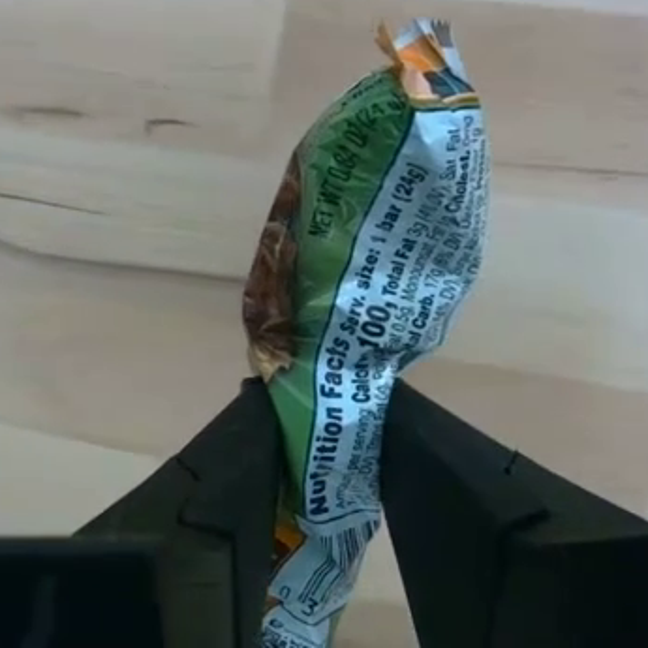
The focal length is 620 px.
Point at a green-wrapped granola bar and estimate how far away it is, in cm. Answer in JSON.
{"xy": [369, 254], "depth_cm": 8.4}
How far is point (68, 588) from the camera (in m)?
0.034
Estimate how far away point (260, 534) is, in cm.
7.6
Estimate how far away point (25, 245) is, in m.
0.175
